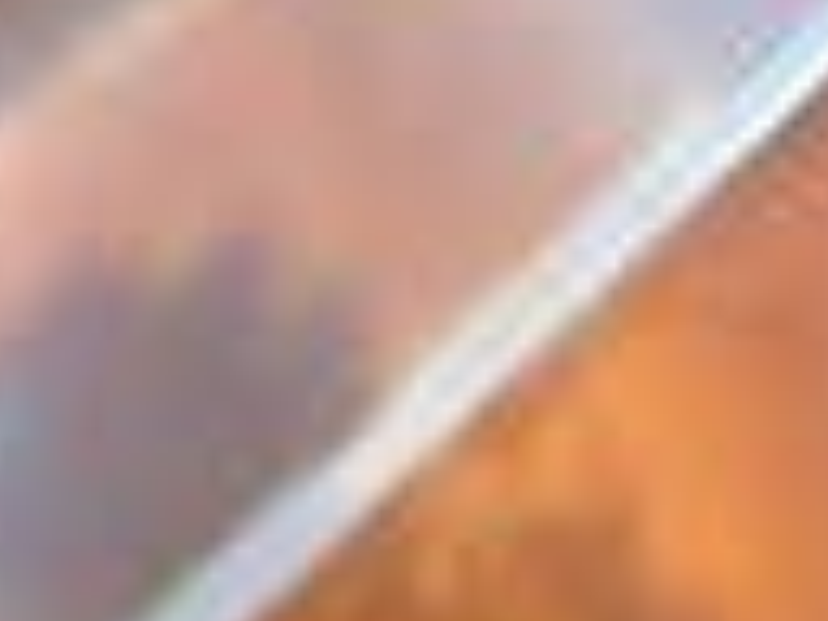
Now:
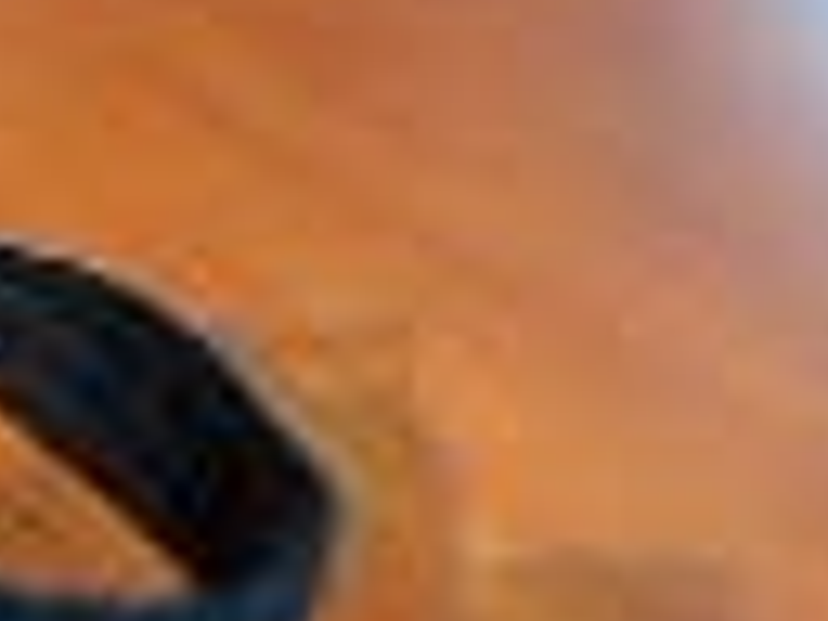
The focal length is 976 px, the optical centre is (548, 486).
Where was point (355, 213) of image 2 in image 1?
out of view
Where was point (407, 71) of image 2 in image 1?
out of view
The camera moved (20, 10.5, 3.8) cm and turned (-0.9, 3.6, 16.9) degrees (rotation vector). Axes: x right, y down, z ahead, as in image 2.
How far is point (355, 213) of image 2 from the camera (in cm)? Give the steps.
Same point in image 1: out of view, so can't triangulate
Depth by eye: about 23.2 cm
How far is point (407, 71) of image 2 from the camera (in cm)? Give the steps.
Same point in image 1: out of view, so can't triangulate
Depth by eye: about 24.0 cm
